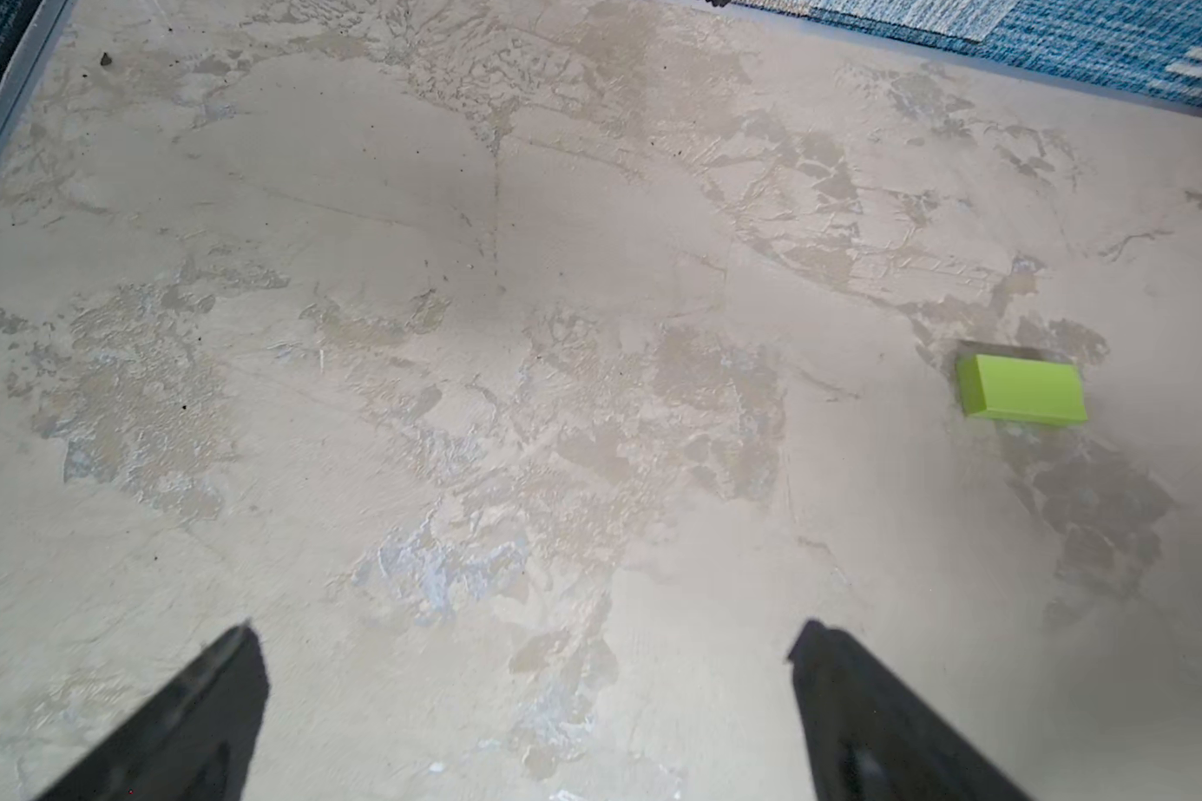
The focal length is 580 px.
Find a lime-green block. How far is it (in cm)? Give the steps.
Position in the image: (1030, 391)
Opposite edges: (959, 383), (1082, 396)
Size in the image = √((1082 - 959)² + (396 - 383)²) = 124 px
True size ≈ 6.4 cm
Distance = focal length × true size / size in the image = 580 × 6.4 / 124 = 29.9 cm
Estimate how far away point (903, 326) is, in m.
0.333
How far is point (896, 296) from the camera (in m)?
0.339
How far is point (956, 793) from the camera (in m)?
0.063
